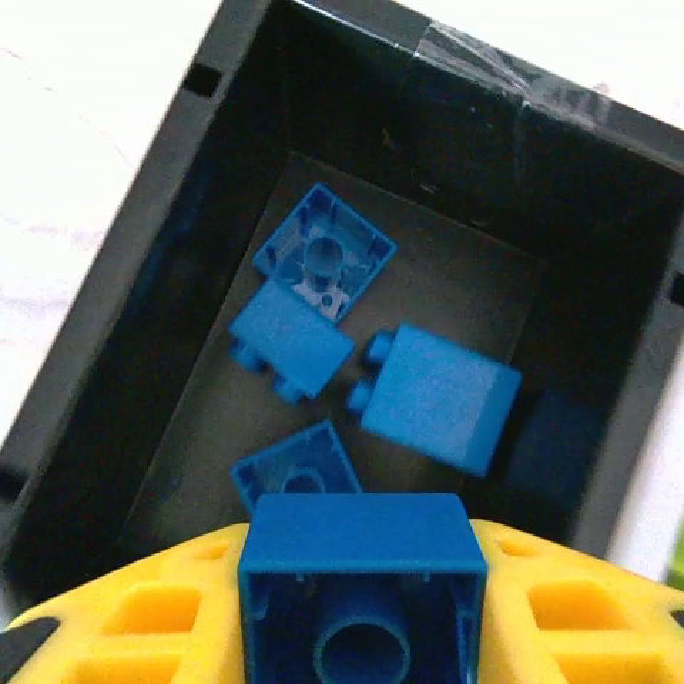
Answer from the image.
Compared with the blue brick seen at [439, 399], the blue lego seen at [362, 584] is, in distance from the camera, closer.
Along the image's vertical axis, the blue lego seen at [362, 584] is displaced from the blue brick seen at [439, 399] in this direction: down.
